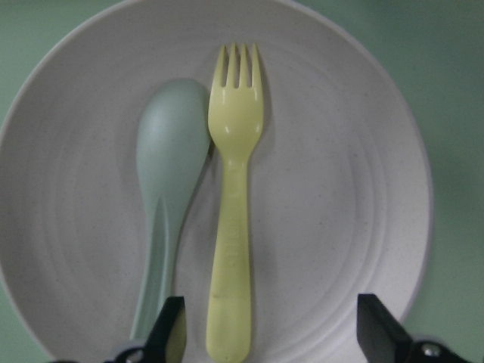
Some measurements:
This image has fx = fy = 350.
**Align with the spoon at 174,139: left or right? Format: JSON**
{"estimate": "left"}

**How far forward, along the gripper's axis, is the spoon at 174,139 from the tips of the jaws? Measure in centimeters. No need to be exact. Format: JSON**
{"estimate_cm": 1}

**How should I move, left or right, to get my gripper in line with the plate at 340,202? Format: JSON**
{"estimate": "right"}

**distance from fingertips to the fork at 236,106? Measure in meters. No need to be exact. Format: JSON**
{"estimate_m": 0.10}

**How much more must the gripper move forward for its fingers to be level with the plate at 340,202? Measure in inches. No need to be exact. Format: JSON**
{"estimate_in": 1}

